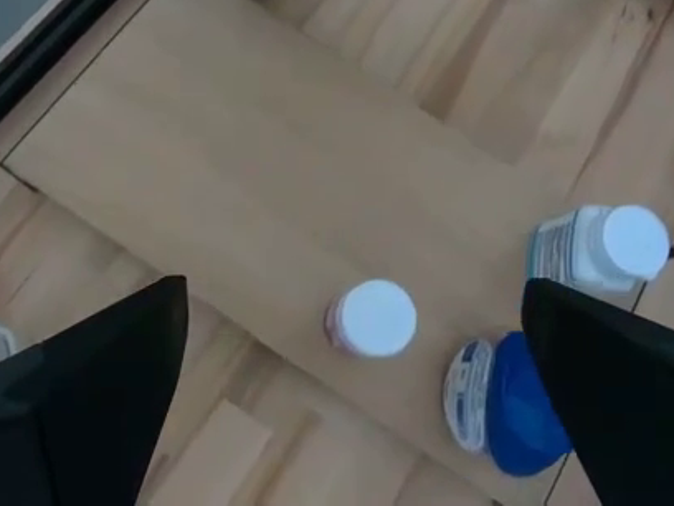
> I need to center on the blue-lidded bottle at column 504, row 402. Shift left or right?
Pretty sure it's right.
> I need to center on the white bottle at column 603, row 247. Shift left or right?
Pretty sure it's right.
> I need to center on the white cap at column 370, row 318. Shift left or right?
Pretty sure it's right.
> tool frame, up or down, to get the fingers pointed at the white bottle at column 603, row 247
You'd move down.
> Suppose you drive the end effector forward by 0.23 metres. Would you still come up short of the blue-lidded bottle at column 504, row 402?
no
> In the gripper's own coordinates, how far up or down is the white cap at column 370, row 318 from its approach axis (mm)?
Move the gripper 85 millimetres down.
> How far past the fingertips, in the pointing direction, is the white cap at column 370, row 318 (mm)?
That'd be 136 millimetres.
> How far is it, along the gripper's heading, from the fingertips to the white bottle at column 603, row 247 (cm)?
Approx. 16.6 centimetres.
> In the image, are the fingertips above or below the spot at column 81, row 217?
In the image, the fingertips are below the spot at column 81, row 217.
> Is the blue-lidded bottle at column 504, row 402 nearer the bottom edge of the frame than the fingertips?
Yes.
